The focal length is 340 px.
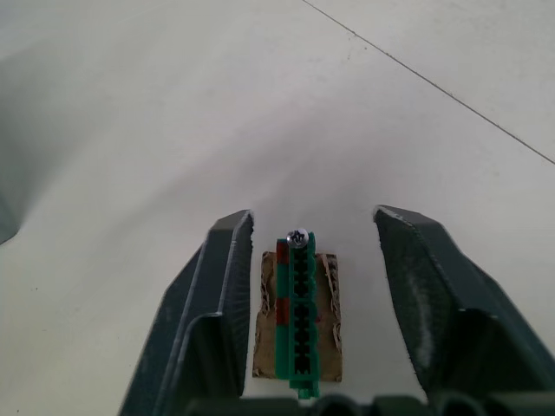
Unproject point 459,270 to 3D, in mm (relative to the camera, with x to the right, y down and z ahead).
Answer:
(34, 13, 63)

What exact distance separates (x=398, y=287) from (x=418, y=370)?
1.8cm

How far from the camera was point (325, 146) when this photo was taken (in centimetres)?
16.1

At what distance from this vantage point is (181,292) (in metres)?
0.064

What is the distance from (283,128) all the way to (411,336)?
119mm

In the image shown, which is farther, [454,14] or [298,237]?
[454,14]

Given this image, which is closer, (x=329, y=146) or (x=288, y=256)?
(x=288, y=256)

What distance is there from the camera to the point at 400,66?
189 millimetres

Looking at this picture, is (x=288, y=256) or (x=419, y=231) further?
(x=288, y=256)

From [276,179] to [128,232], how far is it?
67 mm

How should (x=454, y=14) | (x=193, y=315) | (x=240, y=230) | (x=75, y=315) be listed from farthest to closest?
(x=454, y=14) > (x=75, y=315) > (x=240, y=230) > (x=193, y=315)

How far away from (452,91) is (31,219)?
214mm

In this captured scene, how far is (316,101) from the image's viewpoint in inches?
6.96

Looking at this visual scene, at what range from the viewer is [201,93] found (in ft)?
0.596

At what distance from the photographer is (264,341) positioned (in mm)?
114

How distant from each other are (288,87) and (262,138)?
0.124 ft

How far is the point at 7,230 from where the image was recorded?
0.464 feet

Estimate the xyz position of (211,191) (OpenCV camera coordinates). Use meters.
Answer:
(-0.029, -0.006, 0.150)

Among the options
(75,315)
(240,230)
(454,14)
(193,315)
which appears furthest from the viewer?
(454,14)

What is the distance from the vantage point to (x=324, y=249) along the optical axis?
0.130 m

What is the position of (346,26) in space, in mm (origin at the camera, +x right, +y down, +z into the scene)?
(42, -111, 208)

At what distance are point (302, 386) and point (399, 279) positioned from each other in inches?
1.72

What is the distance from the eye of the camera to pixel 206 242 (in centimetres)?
7.5
